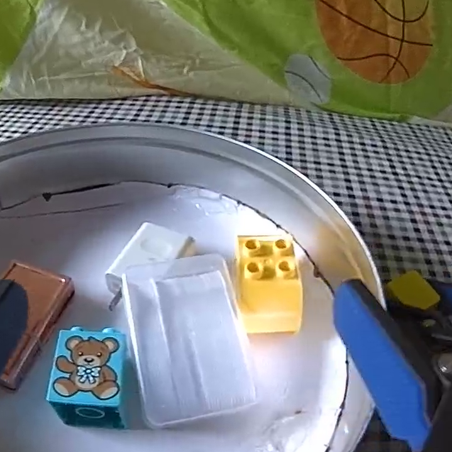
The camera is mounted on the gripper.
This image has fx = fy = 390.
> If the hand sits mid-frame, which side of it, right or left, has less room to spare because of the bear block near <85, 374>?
Left
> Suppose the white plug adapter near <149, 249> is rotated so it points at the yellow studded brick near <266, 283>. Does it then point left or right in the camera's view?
Right
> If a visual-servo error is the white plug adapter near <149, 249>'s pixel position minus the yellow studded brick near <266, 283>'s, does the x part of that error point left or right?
Left
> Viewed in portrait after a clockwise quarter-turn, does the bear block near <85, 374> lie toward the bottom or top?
Top
